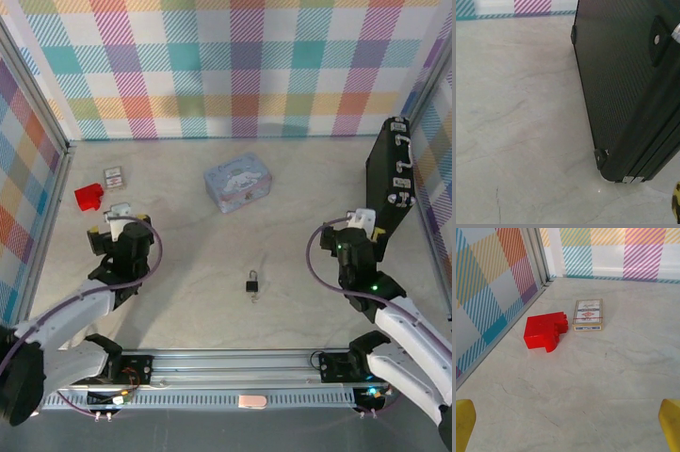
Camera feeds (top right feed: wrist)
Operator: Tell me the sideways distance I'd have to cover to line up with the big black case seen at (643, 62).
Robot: 6.7 cm right.
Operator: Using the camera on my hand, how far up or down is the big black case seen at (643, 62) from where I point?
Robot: 2.4 cm up.
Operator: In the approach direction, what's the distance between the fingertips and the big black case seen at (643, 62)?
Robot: 10.2 cm.
